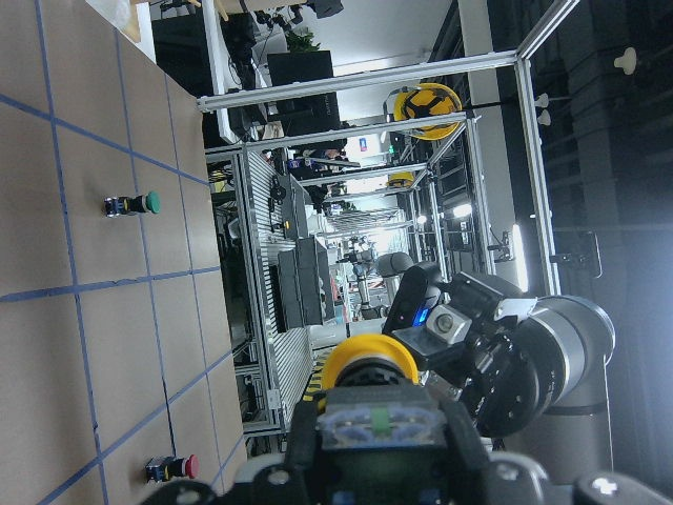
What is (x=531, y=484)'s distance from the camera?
10.2cm

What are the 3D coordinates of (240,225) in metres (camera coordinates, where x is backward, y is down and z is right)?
(-1.936, -0.115, -0.393)

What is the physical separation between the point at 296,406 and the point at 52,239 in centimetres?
63.5

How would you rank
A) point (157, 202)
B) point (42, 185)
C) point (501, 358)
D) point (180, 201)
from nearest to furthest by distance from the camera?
point (501, 358) < point (42, 185) < point (157, 202) < point (180, 201)

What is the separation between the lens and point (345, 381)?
0.17m

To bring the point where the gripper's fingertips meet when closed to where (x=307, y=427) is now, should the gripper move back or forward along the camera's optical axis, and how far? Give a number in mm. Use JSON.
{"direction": "back", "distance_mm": 34}

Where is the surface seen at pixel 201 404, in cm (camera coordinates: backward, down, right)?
(-111.3, 34.2, -31.5)

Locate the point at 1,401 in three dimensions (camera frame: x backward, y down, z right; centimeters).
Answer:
(-52.3, 15.8, -36.4)

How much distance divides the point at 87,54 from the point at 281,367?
1.51m

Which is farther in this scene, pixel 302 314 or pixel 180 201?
pixel 302 314

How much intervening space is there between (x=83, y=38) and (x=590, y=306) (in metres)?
0.84

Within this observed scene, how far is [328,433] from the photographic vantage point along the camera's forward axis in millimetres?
124

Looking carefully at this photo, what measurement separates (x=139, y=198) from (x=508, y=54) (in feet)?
3.33

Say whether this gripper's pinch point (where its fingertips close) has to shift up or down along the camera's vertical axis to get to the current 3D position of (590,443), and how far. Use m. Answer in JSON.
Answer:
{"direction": "down", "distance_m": 0.094}

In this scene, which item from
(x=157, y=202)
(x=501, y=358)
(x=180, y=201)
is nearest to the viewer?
(x=501, y=358)

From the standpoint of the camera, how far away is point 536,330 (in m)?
0.30

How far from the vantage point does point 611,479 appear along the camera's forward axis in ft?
0.32

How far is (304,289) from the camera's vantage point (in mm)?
2194

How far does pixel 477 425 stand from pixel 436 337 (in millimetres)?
71

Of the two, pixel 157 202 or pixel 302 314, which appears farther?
pixel 302 314

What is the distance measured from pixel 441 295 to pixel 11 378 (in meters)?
0.49

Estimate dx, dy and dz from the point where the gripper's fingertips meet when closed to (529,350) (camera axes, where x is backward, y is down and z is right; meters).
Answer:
(-0.127, -0.001, 0.100)

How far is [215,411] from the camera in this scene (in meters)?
1.20

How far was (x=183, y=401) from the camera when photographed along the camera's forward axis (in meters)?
1.01

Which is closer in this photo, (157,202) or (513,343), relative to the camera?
(513,343)

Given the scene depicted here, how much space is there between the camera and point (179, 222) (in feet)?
3.71

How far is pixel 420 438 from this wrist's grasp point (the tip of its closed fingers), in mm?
42
